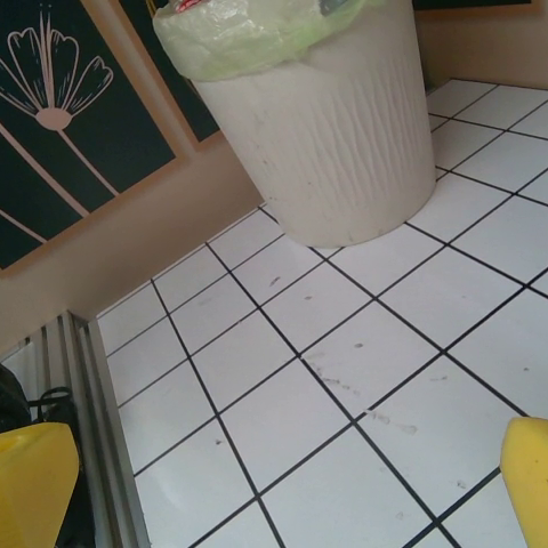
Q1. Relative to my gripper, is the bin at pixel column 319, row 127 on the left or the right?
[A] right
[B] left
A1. [A] right

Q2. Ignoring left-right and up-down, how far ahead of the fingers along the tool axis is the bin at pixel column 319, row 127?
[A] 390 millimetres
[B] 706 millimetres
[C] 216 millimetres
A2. [A] 390 millimetres

